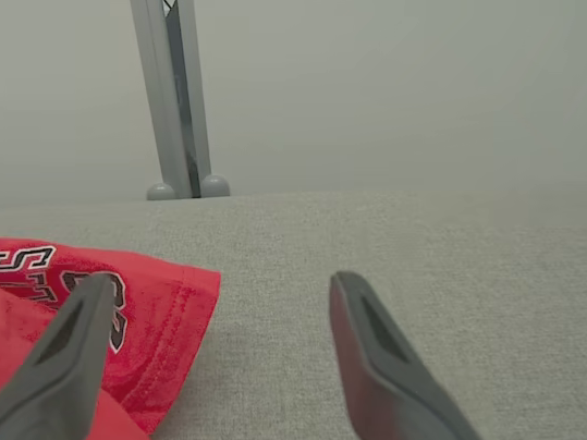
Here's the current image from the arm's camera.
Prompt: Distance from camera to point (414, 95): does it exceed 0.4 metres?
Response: yes

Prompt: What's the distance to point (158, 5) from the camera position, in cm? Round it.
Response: 61 centimetres

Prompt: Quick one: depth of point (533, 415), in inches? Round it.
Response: 9 inches

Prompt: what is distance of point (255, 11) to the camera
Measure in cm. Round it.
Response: 63 centimetres

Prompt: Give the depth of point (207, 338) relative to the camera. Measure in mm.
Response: 266 millimetres

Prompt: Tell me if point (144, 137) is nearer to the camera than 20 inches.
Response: no

